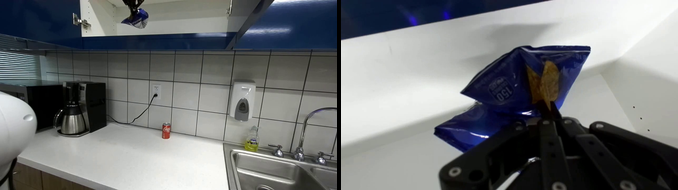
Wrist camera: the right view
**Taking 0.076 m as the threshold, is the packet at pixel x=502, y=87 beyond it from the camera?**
Yes.

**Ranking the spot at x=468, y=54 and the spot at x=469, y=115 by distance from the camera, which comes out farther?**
The spot at x=468, y=54 lies farther out.

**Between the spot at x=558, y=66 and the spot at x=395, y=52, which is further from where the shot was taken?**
The spot at x=395, y=52 is more distant.

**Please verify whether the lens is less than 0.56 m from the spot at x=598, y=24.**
Yes.

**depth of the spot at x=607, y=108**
0.522 m, roughly.

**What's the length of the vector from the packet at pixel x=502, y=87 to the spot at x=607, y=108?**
Roughly 0.468 m.

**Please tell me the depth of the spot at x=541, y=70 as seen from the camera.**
The depth is 0.142 m.

